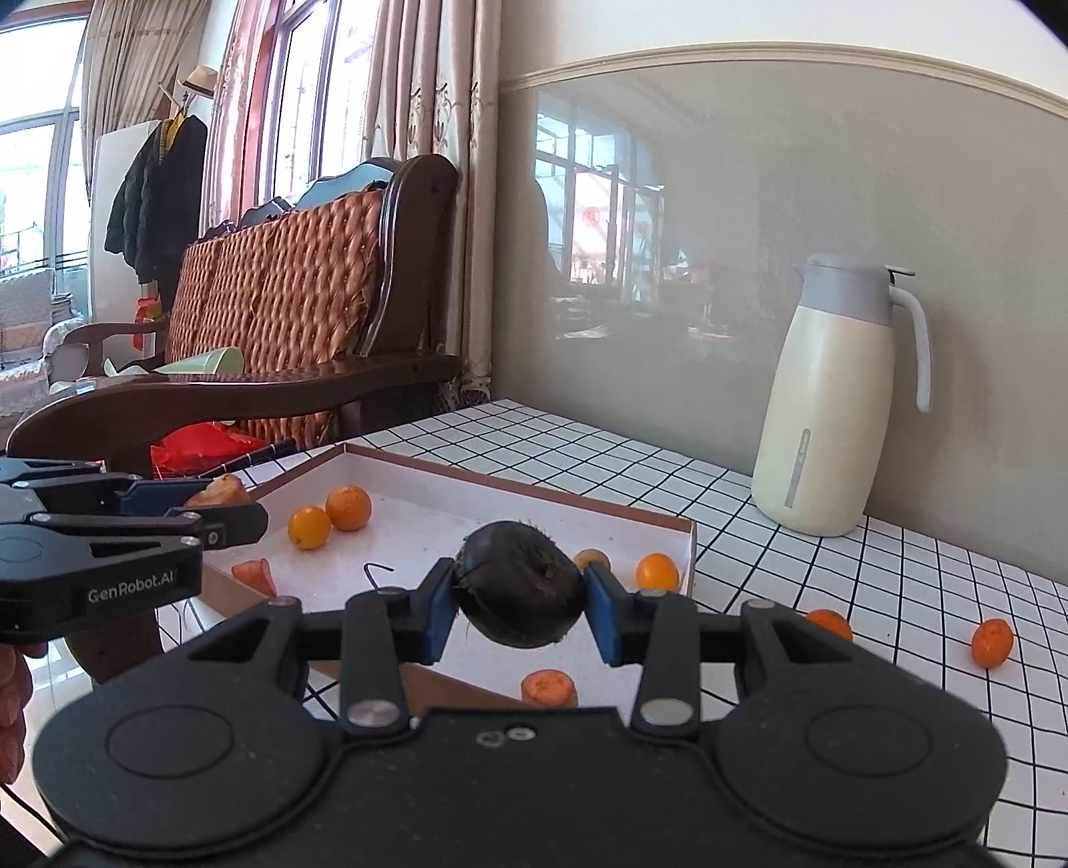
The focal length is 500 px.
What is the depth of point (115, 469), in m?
0.440
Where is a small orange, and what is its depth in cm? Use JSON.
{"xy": [346, 505], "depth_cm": 39.1}
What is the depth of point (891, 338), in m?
0.368
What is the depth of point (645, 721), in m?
0.057
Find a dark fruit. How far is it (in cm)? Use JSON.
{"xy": [520, 591], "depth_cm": 12.5}
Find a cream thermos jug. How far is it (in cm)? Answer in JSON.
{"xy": [828, 408], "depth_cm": 39.6}
